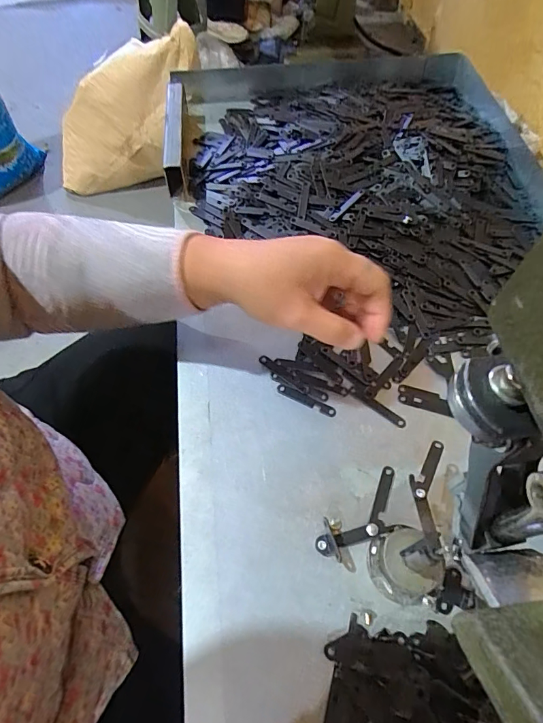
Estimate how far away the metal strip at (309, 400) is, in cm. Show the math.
Edge pixels: (277, 386), (336, 413)
Actual size ≈ 5.4 cm
Size in the image = √((336 − 277)² + (413 − 386)²) = 65 px
Focal length ≈ 430 px
Distance from the camera = focal length × actual size / size in the image = 430 × 5.4 / 65 = 35.7 cm
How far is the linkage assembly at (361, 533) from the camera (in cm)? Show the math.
Edge pixels: (314, 544), (394, 475)
Actual size ≈ 7.4 cm
Size in the image = √((394 − 314)² + (544 − 475)²) = 106 px
Distance from the camera = focal length × actual size / size in the image = 430 × 7.4 / 106 = 30.0 cm
